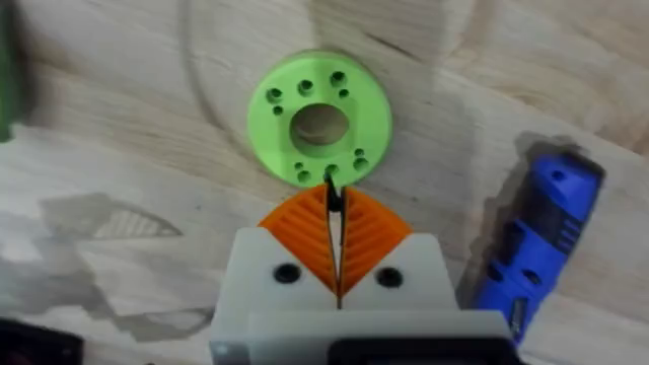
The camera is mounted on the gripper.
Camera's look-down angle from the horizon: 55 deg
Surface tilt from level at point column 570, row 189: 6 deg
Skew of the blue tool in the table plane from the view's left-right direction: 85 deg
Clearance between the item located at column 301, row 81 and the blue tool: 3.7 inches
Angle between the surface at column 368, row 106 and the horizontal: 1 deg
